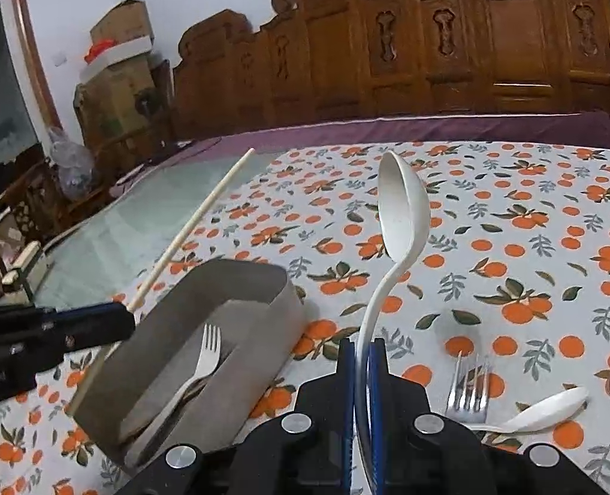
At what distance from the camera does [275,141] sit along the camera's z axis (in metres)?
1.372

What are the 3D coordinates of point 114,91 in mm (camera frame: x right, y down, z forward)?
(-1085, -856, 1721)

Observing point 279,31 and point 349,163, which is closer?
point 349,163

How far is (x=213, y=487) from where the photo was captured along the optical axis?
0.063m

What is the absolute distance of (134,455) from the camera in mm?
247

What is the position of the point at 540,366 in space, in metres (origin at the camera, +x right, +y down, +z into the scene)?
(0.163, 0.084, 0.211)

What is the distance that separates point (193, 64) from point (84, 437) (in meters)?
1.942

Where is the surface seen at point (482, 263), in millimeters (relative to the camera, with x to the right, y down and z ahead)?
(166, 15, 319)

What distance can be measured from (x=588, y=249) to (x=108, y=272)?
0.689 metres

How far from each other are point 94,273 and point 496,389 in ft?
2.114

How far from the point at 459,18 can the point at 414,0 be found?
18.0 cm

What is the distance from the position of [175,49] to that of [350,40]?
1.182m

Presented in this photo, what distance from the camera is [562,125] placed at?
81.1 cm

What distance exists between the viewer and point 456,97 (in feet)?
3.608

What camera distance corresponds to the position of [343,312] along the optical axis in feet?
1.064

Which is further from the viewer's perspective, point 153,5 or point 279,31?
point 153,5

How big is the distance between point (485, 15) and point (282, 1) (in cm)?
85.1

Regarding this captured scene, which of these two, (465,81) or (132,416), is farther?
(465,81)

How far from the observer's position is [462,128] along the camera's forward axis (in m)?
0.965

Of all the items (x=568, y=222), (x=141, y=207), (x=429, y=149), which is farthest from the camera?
(x=141, y=207)

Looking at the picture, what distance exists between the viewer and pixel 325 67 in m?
1.358

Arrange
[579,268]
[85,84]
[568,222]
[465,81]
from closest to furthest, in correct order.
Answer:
1. [579,268]
2. [568,222]
3. [465,81]
4. [85,84]

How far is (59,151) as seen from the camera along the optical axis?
1.657 meters
